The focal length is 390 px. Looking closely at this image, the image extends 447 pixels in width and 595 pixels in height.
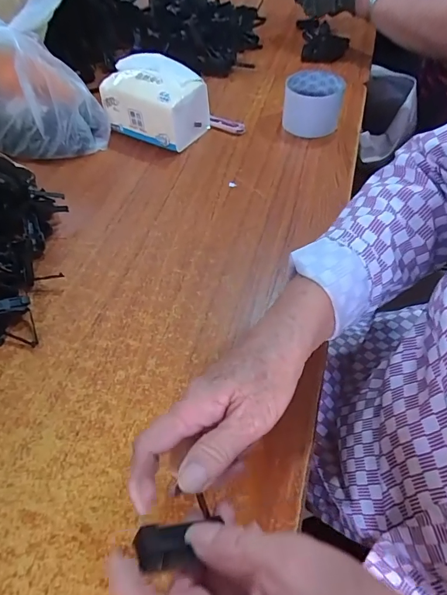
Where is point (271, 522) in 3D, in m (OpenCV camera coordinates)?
(0.036, 0.166, 0.291)

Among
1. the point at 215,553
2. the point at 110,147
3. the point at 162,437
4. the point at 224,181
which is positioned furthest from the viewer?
the point at 110,147

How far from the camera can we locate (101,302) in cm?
41.3

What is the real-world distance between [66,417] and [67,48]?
65.0 centimetres

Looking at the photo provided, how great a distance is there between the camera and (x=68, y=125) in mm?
538

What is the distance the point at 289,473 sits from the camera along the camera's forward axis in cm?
31.1

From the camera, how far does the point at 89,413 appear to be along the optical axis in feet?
1.120

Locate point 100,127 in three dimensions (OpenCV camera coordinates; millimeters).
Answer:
(-182, -254, 587)

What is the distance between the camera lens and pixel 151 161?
55.9 cm

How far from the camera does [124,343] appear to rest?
15.10 inches

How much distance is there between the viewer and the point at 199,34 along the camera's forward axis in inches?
28.83

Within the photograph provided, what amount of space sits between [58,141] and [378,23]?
572mm

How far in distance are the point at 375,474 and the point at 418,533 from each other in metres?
0.060

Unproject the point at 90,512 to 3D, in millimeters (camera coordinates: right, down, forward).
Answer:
(-100, 161, 295)

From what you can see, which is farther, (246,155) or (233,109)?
(233,109)

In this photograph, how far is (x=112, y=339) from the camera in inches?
15.21

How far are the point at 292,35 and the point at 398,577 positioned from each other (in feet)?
2.994

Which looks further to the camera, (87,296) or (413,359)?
(87,296)

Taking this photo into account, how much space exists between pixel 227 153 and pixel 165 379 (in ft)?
1.172

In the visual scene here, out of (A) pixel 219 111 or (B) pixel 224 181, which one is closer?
(B) pixel 224 181

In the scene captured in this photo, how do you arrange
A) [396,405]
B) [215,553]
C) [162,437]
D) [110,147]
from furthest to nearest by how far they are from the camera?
[110,147] → [396,405] → [162,437] → [215,553]

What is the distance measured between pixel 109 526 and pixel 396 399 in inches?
9.16

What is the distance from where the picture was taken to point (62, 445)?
325 millimetres
